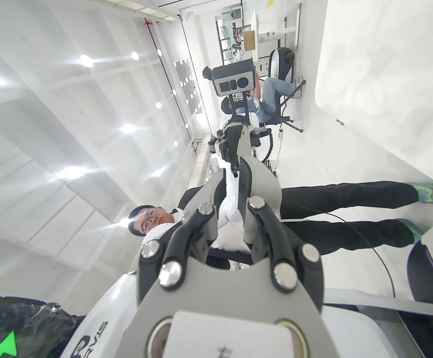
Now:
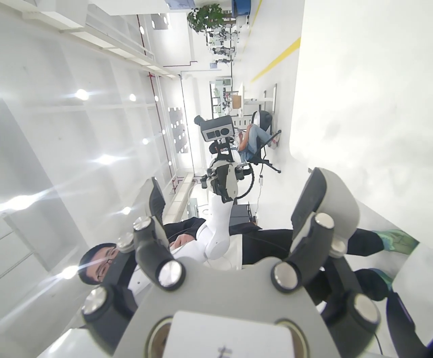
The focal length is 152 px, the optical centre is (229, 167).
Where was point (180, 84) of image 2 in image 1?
[182, 27]
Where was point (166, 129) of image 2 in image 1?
[177, 88]
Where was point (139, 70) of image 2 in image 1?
[133, 18]
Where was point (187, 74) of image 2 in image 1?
[188, 12]
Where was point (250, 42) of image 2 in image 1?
out of view
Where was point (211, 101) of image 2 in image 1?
[220, 45]
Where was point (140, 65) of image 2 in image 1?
[133, 11]
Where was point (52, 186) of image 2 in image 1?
[91, 157]
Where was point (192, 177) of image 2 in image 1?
[211, 137]
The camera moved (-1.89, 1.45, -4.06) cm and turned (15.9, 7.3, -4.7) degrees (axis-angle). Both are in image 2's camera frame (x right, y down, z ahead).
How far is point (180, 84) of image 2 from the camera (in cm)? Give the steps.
Match in image 1: (182, 27)
Lens distortion: small
Without the rotation = (182, 27) rotated by (-15.9, -7.3, 4.7) degrees = (179, 83)
Shift in x = 179 − 180 = -1 px, too small to triangulate
Depth by eye ≈ 667.4 cm
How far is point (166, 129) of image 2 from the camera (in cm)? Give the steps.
Match in image 1: (177, 88)
Lens distortion: small
Without the rotation = (177, 88) rotated by (-15.9, -7.3, 4.7) degrees = (166, 129)
Shift in x = 166 − 166 = 0 px, too small to triangulate
Depth by eye ≈ 687.3 cm
